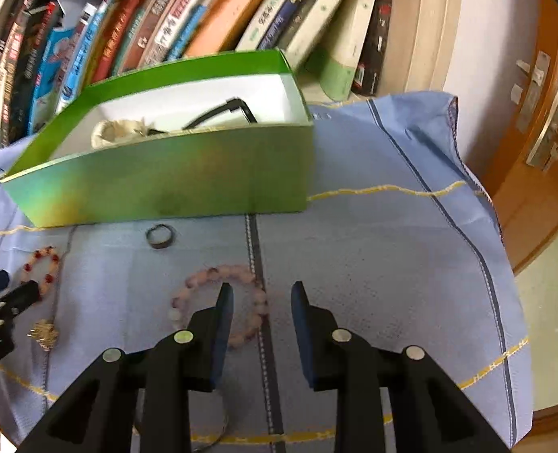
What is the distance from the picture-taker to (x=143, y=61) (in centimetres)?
23.5

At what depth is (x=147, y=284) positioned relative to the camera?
0.146m

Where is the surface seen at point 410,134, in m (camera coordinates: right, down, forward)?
(0.159, -0.110, 0.251)

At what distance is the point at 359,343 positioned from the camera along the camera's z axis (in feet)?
0.241

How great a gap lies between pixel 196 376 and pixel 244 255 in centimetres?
10.4

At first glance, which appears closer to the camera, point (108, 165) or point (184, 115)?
point (108, 165)

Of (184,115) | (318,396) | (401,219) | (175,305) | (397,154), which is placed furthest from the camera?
(184,115)

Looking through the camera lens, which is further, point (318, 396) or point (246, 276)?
point (246, 276)

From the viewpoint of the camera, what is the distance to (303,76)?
0.357 metres

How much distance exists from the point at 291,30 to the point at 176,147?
23.3 cm

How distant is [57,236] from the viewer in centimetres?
16.5

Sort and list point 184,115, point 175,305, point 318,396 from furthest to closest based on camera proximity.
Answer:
point 184,115
point 175,305
point 318,396

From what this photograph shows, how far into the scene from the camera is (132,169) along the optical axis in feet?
0.440

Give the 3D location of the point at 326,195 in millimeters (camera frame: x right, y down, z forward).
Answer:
(38, -24, 193)

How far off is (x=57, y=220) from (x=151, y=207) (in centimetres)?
11.3

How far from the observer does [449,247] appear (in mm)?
159

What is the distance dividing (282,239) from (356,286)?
59 millimetres

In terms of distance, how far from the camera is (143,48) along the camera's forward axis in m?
0.221

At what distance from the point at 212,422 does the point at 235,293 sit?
0.263 ft

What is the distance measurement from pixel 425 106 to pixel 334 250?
19.9cm

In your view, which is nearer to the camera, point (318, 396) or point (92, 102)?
point (318, 396)

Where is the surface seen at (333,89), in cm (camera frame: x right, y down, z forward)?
(8.0, -19.4, 30.7)

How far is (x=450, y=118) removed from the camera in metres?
0.183
